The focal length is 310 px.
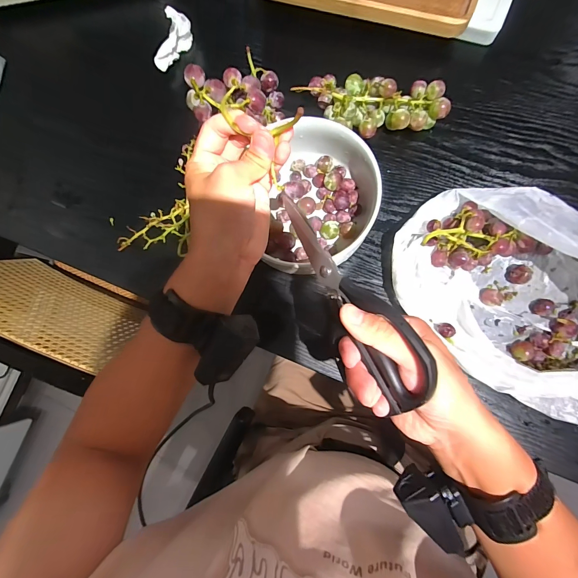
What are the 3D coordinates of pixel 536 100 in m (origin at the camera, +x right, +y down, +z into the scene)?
(0.328, -0.249, 0.408)

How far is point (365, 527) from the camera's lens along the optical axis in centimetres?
27.9

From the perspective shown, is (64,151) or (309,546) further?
(64,151)

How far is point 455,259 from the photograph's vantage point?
0.35 m

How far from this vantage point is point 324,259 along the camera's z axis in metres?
0.26

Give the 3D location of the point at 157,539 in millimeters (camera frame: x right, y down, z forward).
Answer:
(-102, 194, 239)

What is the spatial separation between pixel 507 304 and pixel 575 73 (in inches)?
12.73

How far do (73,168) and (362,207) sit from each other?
0.45m

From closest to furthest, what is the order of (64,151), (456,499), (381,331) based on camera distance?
1. (381,331)
2. (456,499)
3. (64,151)

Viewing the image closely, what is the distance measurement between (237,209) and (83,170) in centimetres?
39.3

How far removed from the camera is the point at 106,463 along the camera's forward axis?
257 millimetres

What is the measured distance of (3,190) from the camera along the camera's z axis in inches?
19.04

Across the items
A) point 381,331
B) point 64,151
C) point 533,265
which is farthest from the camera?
point 64,151

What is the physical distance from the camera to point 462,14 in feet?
1.28

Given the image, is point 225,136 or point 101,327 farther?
point 101,327

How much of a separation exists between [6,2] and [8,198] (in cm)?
33.5

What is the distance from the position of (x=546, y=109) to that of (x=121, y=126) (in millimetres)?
627

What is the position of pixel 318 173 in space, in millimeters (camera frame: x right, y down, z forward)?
(38, -152, 404)

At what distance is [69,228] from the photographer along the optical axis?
0.46 metres

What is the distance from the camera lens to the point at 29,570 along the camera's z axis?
0.613 ft

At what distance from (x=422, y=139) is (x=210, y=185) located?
1.063 ft

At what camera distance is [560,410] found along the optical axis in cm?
32.7

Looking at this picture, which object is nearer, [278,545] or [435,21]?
[278,545]
